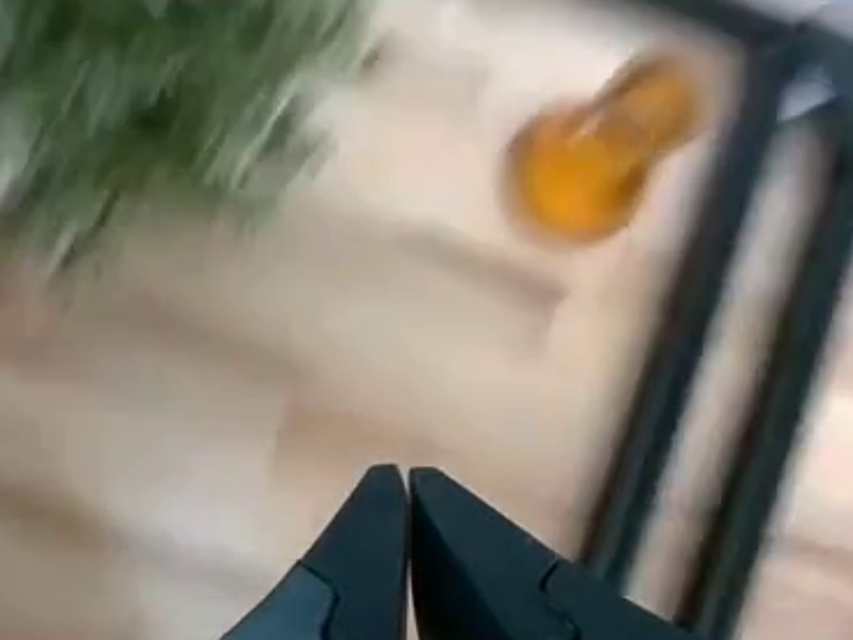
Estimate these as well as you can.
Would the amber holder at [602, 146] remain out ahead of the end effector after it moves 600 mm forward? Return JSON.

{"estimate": false}

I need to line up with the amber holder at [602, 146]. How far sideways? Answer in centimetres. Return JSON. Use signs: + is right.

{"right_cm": 10.7}

